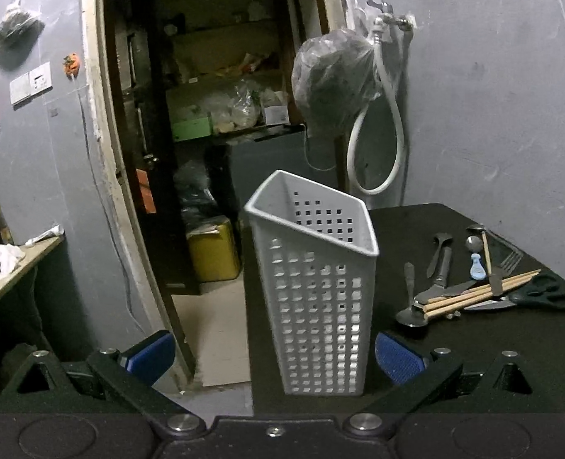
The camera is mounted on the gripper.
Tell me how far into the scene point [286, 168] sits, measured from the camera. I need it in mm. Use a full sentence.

The camera is separated from point [286, 168] by 1286 mm.

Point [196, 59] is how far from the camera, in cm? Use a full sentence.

Seen from the camera, point [196, 59] lies at a depth of 185.1 cm.

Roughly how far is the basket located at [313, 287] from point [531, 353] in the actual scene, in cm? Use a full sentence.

Between the basket located at [313, 287] and point [531, 353], the distance is 27.4 cm.

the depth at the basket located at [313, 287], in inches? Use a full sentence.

Seen from the camera, the basket located at [313, 287] lies at a depth of 8.0 in.

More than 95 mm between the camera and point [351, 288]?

Yes.

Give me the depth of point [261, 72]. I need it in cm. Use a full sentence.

The z-distance from the camera to point [261, 72] is 193.1 cm.

